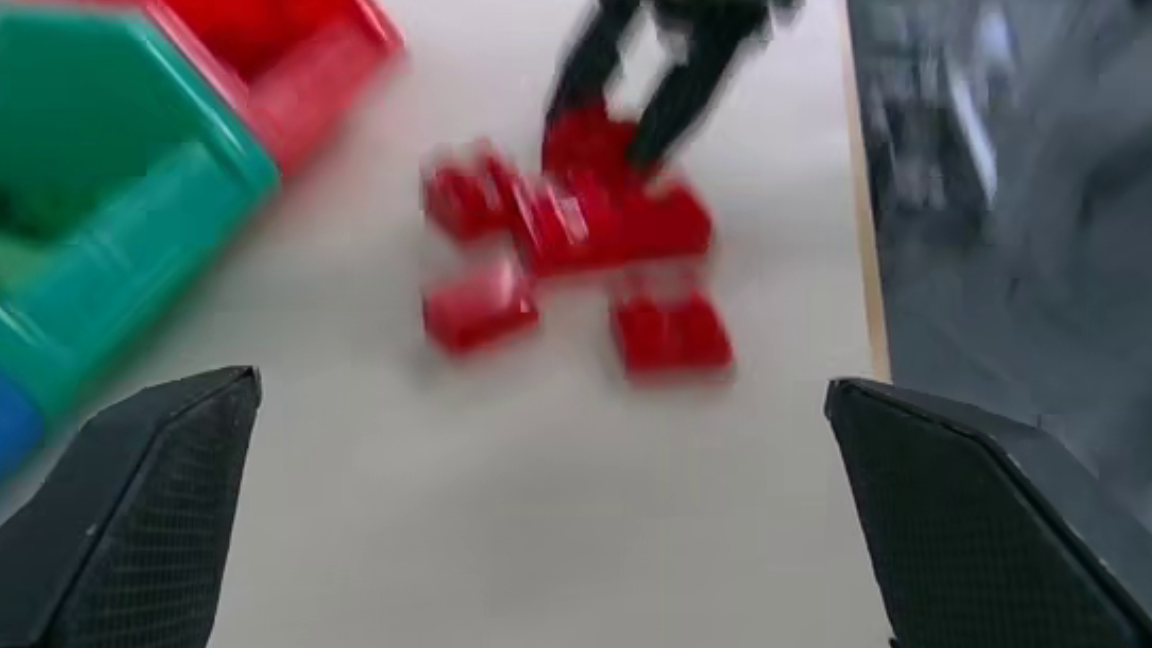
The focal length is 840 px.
Q1. Along whichever side is longest, how long is the red block at pixel <489, 304>? Round it.
A1. 4 centimeters

Q2. depth from camera for the red block at pixel <489, 304>
A) 49 centimeters B) 14 centimeters C) 26 centimeters D) 93 centimeters
A2. C

Q3. Can you estimate how wide the red block at pixel <489, 304> actually is? Round it.
A3. 2 centimeters

